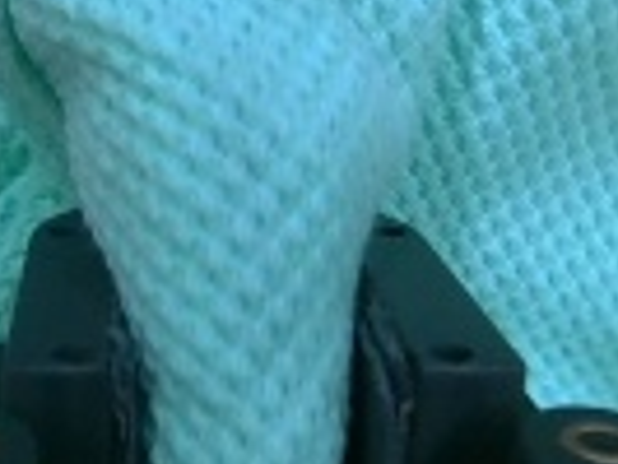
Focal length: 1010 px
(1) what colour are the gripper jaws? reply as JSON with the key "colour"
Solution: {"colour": "black"}
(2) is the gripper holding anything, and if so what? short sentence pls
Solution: Yes, it has a fold of turquoise waffle-textured cloth between its jaws.
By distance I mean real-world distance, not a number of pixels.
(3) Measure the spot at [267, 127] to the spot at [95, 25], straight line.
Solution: 16 mm
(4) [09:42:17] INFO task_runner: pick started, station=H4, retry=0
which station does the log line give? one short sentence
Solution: The station is H4.
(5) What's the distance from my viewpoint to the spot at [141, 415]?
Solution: 82 mm
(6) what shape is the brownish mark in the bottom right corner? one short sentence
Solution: It's an oval ring, partly cut off by the edge of the photo.
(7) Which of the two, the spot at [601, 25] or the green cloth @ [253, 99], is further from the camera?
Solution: the spot at [601, 25]
